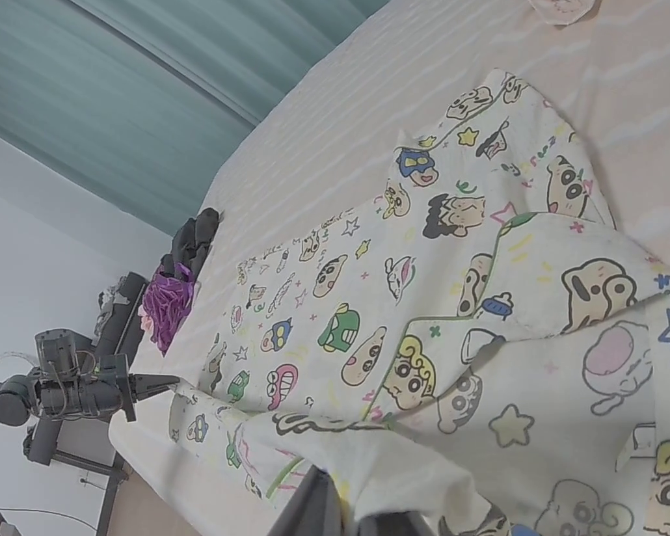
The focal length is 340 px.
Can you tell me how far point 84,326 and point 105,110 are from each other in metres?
1.694

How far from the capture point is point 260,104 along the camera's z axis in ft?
5.607

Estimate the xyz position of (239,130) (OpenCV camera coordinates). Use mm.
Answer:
(-556, -800, 1844)

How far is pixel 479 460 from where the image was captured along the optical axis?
0.154 m

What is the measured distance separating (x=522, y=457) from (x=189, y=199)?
259.0 centimetres

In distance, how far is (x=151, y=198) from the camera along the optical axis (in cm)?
240.4

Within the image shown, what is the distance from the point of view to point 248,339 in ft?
1.509

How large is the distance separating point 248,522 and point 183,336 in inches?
21.65

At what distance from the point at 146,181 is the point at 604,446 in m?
2.722

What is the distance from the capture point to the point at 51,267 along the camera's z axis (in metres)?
2.214

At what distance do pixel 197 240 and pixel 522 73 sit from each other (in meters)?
0.922

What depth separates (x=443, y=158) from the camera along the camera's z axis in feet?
1.005

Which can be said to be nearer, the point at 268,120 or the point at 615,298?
the point at 615,298

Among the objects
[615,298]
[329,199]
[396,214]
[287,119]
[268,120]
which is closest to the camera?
[615,298]

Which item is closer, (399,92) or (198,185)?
(399,92)

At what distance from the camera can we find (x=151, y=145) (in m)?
1.977

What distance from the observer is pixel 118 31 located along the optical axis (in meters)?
1.357

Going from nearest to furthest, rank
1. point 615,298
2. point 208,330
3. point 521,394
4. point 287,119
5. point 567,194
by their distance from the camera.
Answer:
point 615,298
point 521,394
point 567,194
point 208,330
point 287,119

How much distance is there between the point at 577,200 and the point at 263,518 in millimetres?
360

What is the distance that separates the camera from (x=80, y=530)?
177.3 centimetres

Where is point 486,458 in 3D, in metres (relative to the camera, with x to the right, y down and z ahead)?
(0.080, 0.100, 0.151)

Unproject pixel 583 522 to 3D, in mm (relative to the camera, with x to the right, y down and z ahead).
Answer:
(118, 119, 110)

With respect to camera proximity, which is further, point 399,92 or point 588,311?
point 399,92
